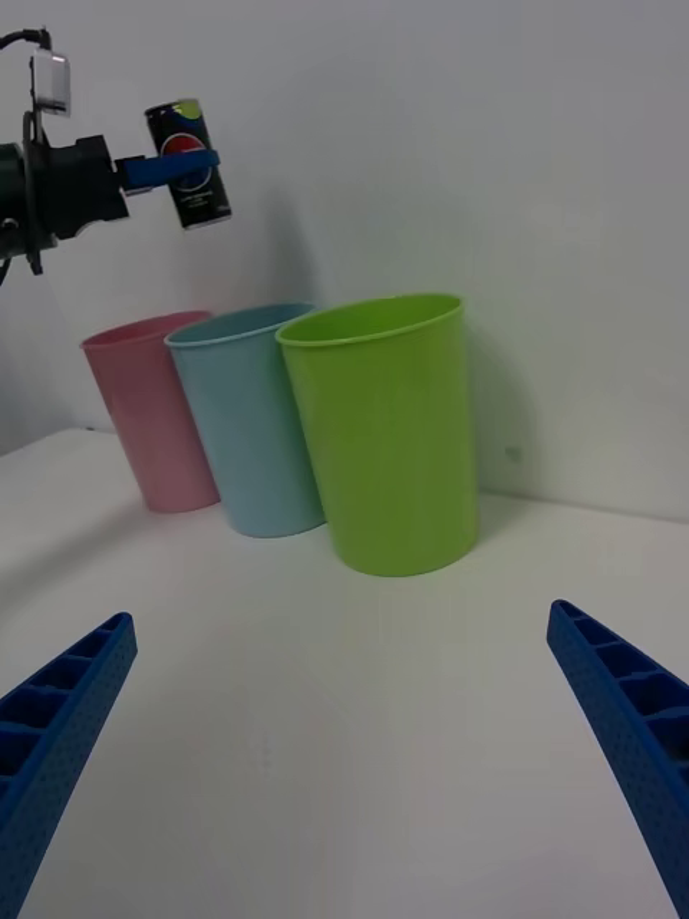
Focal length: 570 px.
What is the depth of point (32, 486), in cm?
90.5
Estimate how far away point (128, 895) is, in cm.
30.9
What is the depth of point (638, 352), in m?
0.47
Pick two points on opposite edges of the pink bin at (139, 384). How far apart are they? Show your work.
True size ≈ 24.9 cm
Edges: (145, 319), (154, 510)
Size in the image = √((154 − 145)² + (510 − 319)²) = 191 px
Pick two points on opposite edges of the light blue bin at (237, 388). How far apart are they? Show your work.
True size ≈ 25.1 cm
Edges: (238, 312), (250, 534)
Size in the image = √((250 − 238)² + (534 − 312)²) = 222 px
